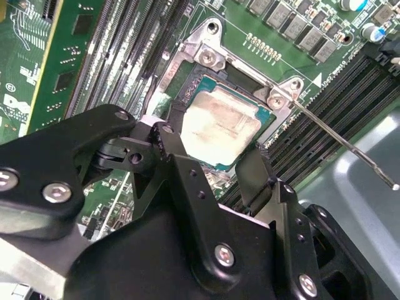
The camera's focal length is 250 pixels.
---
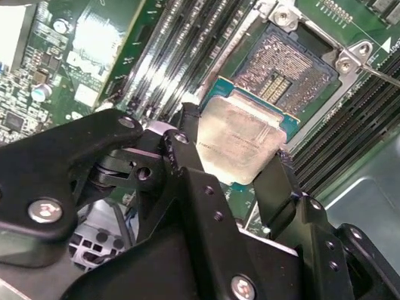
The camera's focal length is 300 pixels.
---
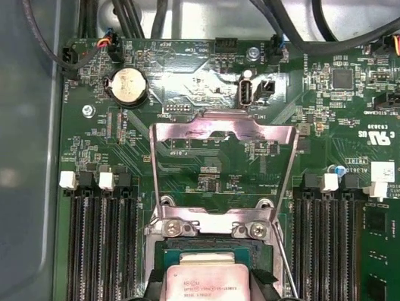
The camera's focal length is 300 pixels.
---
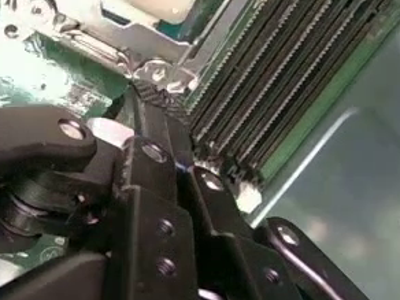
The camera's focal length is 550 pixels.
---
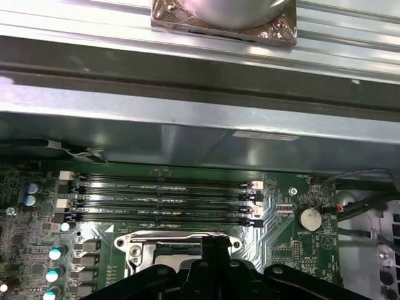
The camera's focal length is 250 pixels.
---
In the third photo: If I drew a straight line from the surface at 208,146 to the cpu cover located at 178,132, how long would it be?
1.9 cm.
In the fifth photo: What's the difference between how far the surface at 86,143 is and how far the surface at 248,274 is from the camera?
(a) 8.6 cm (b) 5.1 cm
b
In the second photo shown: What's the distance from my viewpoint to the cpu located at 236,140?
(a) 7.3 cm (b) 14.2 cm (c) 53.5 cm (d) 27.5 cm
b
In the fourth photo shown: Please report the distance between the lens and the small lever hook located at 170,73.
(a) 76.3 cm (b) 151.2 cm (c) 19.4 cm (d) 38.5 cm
c
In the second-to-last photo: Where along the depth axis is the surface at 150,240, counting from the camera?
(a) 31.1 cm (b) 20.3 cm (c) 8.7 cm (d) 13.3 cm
c
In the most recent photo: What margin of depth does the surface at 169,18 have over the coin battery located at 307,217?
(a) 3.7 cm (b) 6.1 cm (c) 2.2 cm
a
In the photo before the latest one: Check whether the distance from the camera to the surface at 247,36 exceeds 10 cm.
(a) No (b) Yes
b
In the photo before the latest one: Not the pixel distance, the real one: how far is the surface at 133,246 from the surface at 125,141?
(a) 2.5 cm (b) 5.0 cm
b
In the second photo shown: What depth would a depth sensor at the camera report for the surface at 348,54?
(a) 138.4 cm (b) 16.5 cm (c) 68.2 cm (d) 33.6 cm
b
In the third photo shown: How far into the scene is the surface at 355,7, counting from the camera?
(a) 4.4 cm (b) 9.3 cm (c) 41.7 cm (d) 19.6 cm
d
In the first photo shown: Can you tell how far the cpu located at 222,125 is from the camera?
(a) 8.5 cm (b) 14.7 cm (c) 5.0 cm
b
